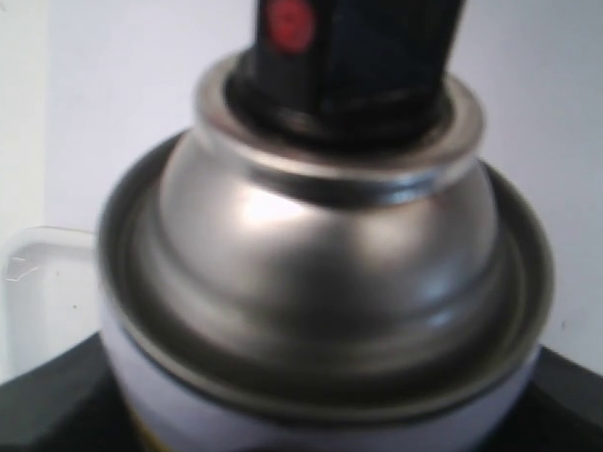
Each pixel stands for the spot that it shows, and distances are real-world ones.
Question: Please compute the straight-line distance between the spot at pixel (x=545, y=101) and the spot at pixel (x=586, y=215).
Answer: 0.040 metres

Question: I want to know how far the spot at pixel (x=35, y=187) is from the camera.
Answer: 0.205 metres

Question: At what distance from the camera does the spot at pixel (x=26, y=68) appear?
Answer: 0.191 metres

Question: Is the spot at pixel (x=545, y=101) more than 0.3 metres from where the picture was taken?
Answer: no

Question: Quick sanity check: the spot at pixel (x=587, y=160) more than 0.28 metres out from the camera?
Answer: no

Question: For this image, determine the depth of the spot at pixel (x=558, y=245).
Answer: 0.163 metres

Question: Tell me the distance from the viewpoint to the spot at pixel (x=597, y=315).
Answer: 0.166 metres

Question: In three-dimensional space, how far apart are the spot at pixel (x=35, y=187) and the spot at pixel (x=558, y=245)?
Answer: 0.205 metres

